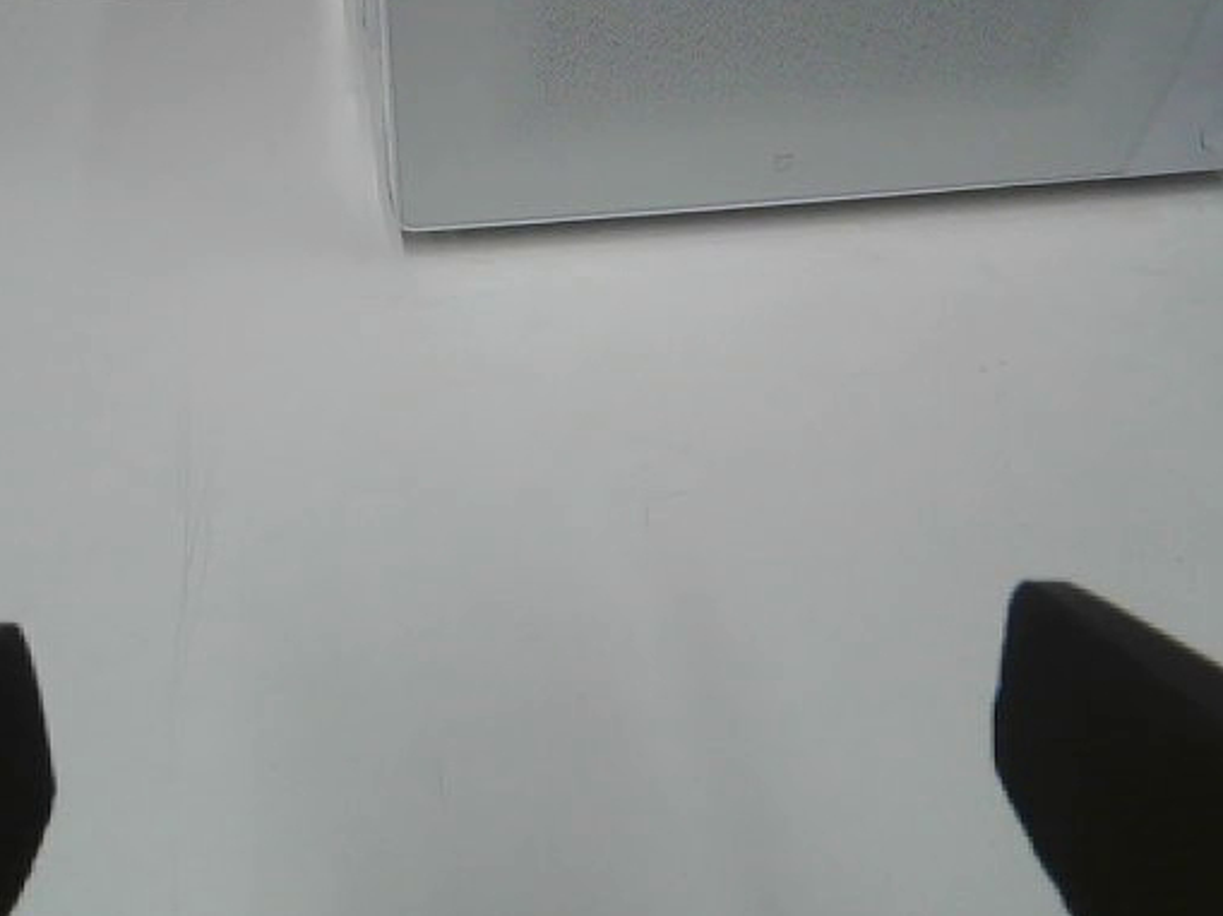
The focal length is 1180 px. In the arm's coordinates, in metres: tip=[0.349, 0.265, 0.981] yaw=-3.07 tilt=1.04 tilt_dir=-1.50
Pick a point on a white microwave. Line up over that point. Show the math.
White microwave: pixel (599, 42)
Where the gripper would land: below the picture
Gap right in the picture ≈ 0.032 m
Gap up in the picture ≈ 0.353 m
Picture right, in the arm's axes = (cos(yaw), sin(yaw)) = (cos(-3.07), sin(-3.07)) = (-0.997, -0.072)
Picture up, in the arm's axes = (-sin(yaw), cos(yaw)) = (0.072, -0.997)
Move = gap right × picture right + gap up × picture up = 0.032 × (-0.997, -0.072) + 0.353 × (0.072, -0.997) = (-0.006, -0.354) m
Target = tip + move = (0.349, 0.265) + (-0.006, -0.354) = (0.343, -0.089) m
Distance to move = √((-0.006)² + (-0.354)²) = 0.354 m
Lined up before the move (within 0.02 m)? 0.354 ≥ 0.02, so no
